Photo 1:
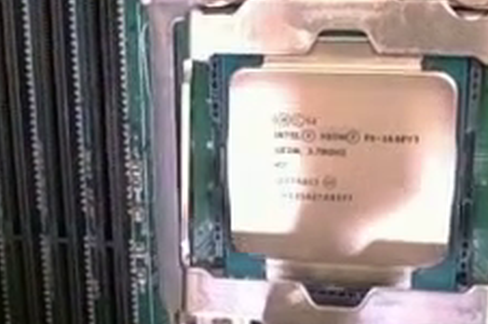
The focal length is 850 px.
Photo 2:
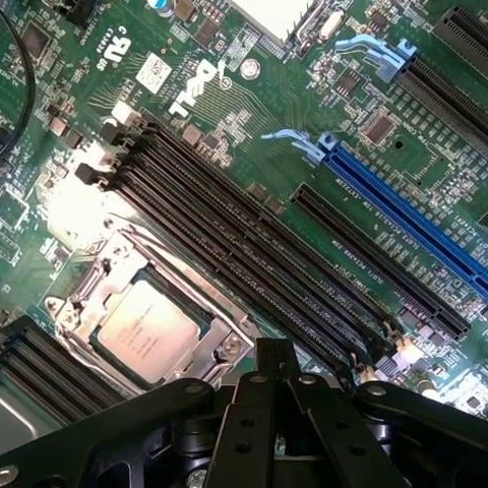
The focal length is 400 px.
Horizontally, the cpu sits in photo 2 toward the left.
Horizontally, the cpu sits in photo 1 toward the right.
